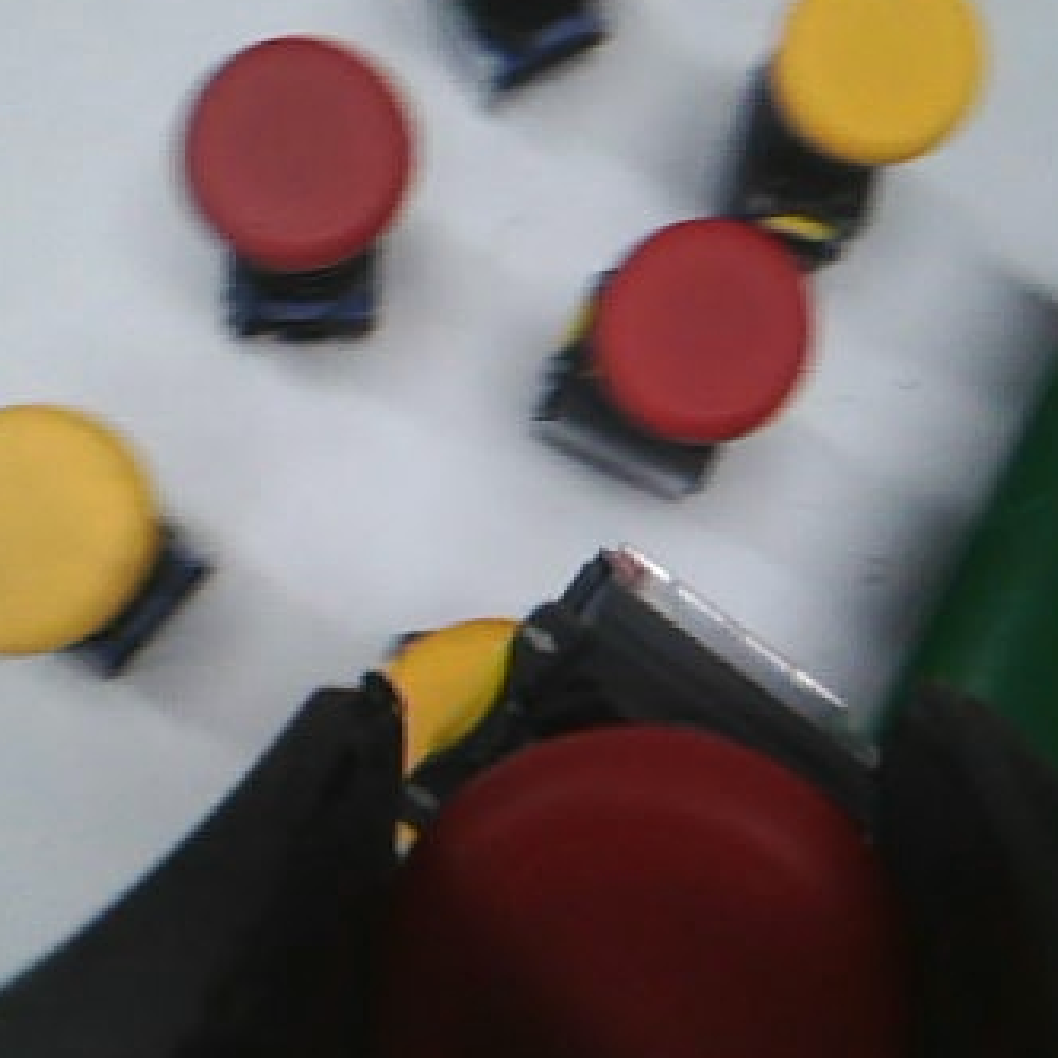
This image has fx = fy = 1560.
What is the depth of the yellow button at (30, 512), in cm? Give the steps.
Physical size ≈ 3.7 cm
Edge pixels: (30, 406), (30, 651)
Size in pixels = 651 - 406 = 245 px
Distance from the camera = focal length · physical size / size in pixels = 1560 · 3.7 / 245 = 23.6 cm
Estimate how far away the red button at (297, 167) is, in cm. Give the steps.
Physical size ≈ 3.8 cm
Edge pixels: (297, 39), (297, 272)
Size in pixels = 272 - 39 = 233 px
Distance from the camera = focal length · physical size / size in pixels = 1560 · 3.8 / 233 = 25.4 cm
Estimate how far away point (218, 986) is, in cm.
7.8
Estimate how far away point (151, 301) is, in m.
0.321
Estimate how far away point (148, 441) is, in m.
0.316
